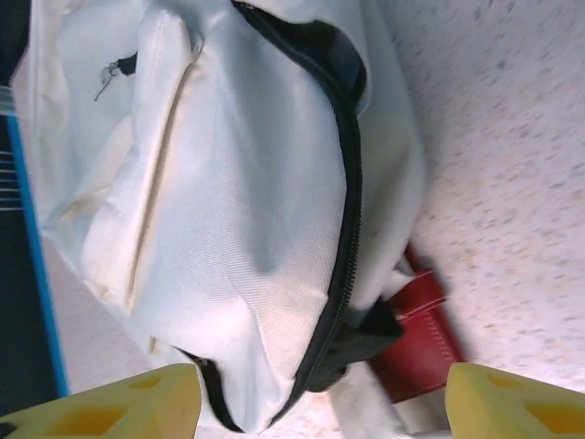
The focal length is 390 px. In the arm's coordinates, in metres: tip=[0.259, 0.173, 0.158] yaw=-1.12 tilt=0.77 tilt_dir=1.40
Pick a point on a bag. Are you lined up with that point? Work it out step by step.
Bag: pixel (182, 93)
Going straight down, the gripper lands at: (491, 292)
Offset right in the image: about -0.146 m
Offset up in the image: about 0.115 m
Image right, in the arm's axes = (cos(yaw), sin(yaw)) = (cos(-1.12), sin(-1.12)) = (0.436, -0.900)
Image up, in the arm's axes = (-sin(yaw), cos(yaw)) = (0.900, 0.436)
Move = offset right * image right + offset up * image up = -0.146 * (0.436, -0.900) + 0.115 * (0.900, 0.436) = (0.040, 0.182) m
Target = tip + move = (0.259, 0.173) + (0.040, 0.182) = (0.299, 0.355) m
Distance to move = sqrt(0.040^2 + 0.182^2) = 0.186 m
Lined up (within 0.02 m)? 0.186 >= 0.02, so no
